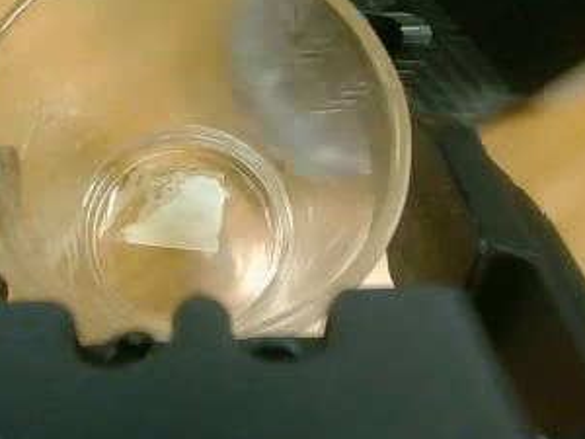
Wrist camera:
### How much distance separates the camera from pixel (494,55)? Use centimetres. Roughly is fine. Number only.
21

### how far away is pixel (422,73) from the camera in this shot
Use centimetres. Roughly is fine. Number only.
20

### Please compute the straight-line distance between pixel (500,131) and pixel (568,278). Use centimetres. Roughly is fine. Number only.
16

